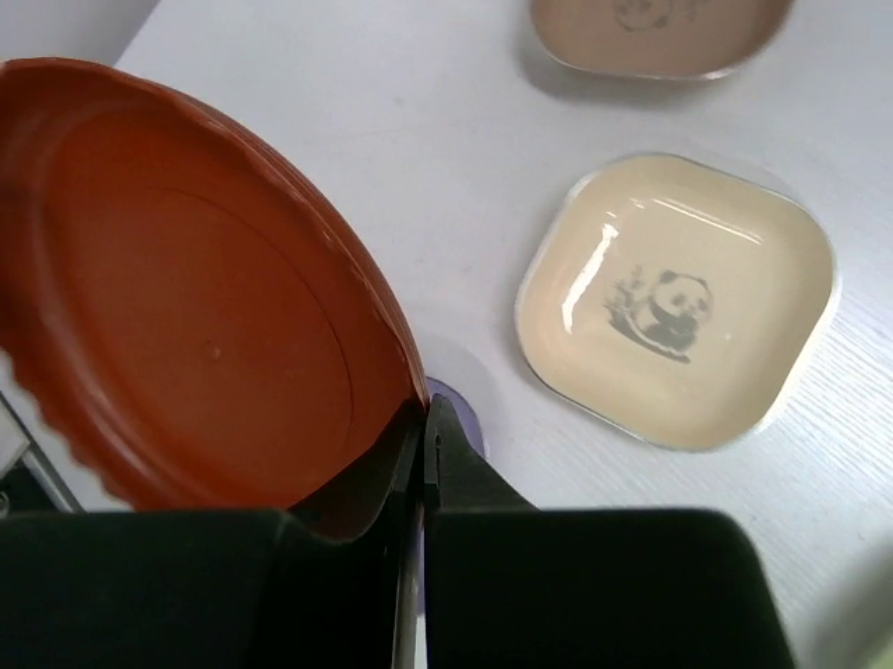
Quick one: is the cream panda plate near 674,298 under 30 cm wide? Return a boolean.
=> True
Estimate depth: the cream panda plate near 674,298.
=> About 31.7 cm
